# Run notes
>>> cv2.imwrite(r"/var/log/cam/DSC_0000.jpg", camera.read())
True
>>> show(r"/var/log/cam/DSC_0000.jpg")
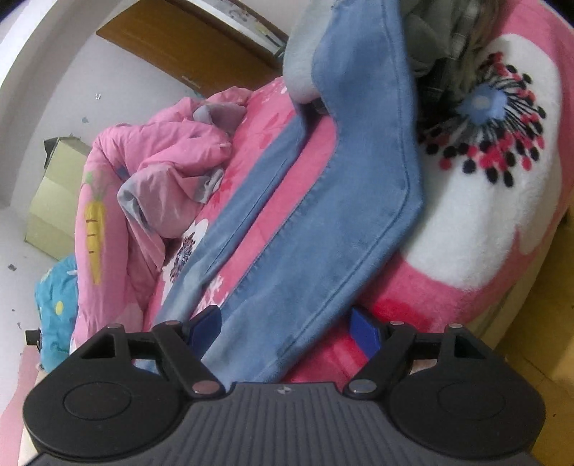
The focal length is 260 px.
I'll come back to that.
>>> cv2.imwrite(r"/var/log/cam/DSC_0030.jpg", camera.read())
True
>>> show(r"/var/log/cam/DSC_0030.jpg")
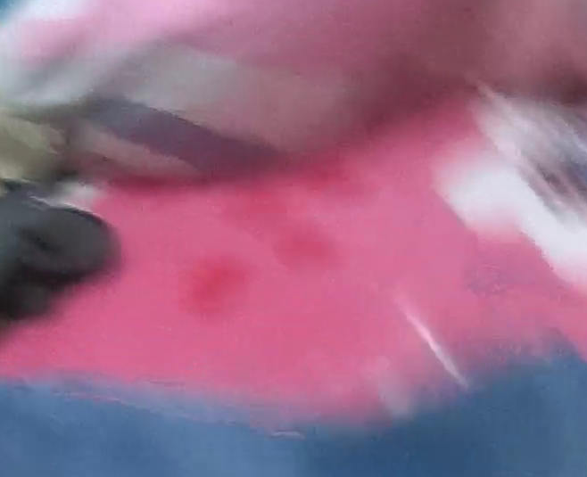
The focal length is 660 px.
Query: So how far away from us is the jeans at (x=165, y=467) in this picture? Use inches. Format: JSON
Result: {"result_in": 12.0}
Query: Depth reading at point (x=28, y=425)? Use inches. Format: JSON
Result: {"result_in": 13.7}
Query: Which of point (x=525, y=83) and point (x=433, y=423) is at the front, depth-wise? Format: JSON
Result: {"result": "point (x=433, y=423)"}
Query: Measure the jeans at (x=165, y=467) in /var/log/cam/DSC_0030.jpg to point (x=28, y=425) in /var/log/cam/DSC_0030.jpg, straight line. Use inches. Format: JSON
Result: {"result_in": 3.9}
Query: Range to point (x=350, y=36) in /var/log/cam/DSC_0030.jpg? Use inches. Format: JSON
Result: {"result_in": 20.4}
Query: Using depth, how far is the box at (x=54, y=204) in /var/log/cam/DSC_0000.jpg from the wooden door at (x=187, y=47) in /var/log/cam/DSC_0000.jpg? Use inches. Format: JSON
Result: {"result_in": 69.3}
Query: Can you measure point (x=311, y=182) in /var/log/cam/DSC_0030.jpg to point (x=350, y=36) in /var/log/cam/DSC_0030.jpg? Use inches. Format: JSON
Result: {"result_in": 5.2}
